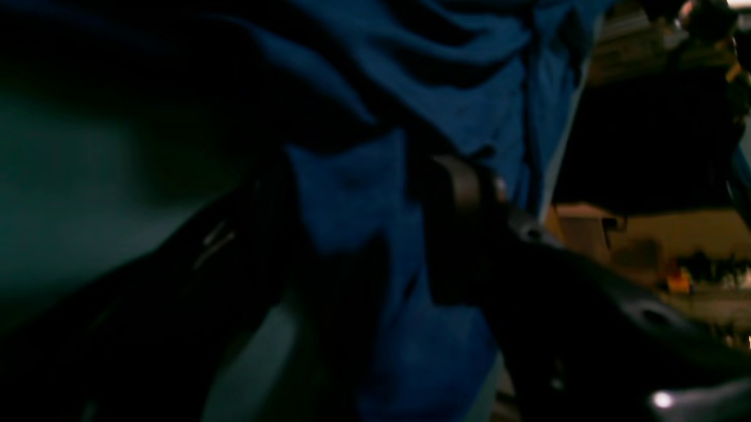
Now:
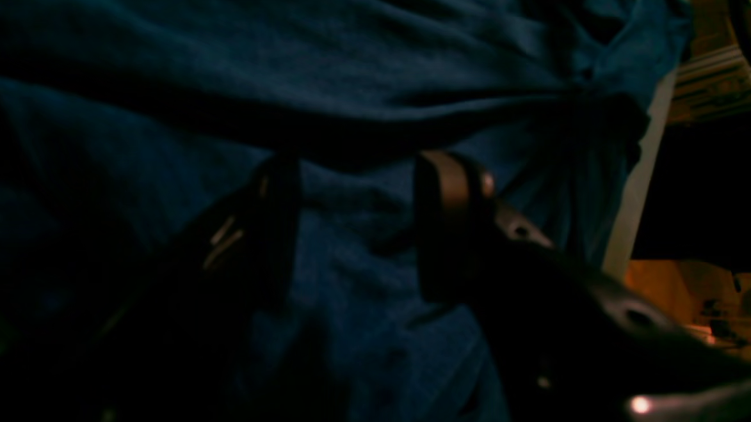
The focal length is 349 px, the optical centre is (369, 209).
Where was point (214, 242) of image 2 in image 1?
on the gripper
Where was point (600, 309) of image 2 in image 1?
on the gripper
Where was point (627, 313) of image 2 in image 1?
on the gripper
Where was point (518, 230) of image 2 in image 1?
on the gripper
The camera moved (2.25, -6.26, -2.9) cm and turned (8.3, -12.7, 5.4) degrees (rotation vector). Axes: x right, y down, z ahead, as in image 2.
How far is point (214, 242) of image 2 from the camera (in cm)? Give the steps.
In image 1: it moves with the camera, so can't triangulate
Depth ≈ 7.4 cm
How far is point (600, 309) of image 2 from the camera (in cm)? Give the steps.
In image 1: it moves with the camera, so can't triangulate
Depth ≈ 5.7 cm
